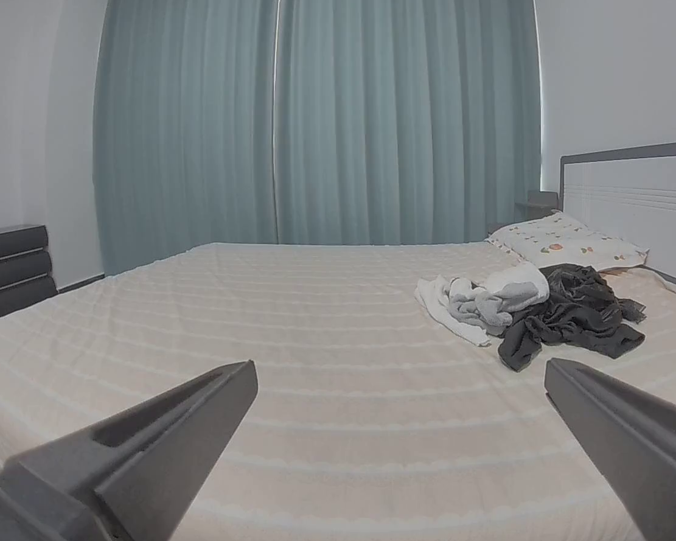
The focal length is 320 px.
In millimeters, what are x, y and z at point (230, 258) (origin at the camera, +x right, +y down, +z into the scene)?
(-501, -47, 1470)

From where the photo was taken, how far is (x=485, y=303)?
646mm

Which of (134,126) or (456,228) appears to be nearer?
(456,228)

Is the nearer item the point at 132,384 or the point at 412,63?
the point at 132,384

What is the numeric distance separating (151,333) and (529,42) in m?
2.367

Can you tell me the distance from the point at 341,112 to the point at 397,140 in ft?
1.261

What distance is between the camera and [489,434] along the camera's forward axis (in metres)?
0.385

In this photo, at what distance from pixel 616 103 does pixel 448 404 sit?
130.5 centimetres

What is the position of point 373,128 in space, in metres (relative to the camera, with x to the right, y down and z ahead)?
(0.200, -0.855, 1.772)

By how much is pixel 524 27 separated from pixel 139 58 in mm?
2787

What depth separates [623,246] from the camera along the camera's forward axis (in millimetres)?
842

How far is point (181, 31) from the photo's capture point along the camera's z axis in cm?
179.7

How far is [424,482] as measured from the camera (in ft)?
1.102

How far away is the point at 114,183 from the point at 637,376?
9.990 feet

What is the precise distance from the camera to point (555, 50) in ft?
3.974

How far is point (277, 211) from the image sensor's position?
2016mm

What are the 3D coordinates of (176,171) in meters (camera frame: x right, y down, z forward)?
(-1.166, -0.653, 2.088)

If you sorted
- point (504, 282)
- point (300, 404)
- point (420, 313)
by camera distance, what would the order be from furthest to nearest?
point (420, 313) > point (504, 282) > point (300, 404)

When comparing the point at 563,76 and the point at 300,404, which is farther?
the point at 563,76

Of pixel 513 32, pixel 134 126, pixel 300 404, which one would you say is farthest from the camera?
pixel 134 126

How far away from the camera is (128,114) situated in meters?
2.045

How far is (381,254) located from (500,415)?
1055mm

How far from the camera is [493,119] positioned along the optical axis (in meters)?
1.640
